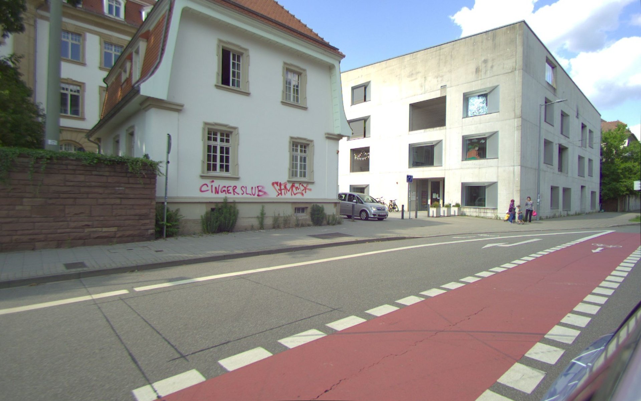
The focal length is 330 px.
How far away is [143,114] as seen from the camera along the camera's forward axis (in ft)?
38.5

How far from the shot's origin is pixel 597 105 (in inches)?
1563

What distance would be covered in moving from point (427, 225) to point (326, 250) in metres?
9.97

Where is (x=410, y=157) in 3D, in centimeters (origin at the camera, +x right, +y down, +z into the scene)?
(855, -342, 3005)

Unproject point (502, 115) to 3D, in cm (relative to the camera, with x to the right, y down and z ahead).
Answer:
(1355, -567, 2408)

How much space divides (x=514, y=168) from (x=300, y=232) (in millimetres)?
18461

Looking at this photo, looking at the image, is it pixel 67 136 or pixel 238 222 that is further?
pixel 67 136

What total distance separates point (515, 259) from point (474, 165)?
19.0 metres

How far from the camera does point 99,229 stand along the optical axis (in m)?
9.14

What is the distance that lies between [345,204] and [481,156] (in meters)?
12.8

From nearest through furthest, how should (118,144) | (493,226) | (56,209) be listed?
(56,209) < (118,144) < (493,226)

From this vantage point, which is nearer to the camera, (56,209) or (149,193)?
(56,209)

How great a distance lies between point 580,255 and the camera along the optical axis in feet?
29.4

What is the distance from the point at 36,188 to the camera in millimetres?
8236

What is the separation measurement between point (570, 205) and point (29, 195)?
40530 mm

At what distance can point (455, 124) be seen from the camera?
27946mm

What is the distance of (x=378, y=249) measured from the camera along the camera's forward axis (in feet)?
33.1

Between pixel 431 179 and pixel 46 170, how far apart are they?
27.8 metres

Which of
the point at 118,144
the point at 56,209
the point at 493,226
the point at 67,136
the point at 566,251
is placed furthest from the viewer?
the point at 67,136

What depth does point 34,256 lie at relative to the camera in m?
7.52

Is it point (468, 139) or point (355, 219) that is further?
point (468, 139)

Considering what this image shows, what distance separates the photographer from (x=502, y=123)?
24.1 meters

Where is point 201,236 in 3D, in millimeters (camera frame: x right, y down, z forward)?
(-3789, 1277, 10950)
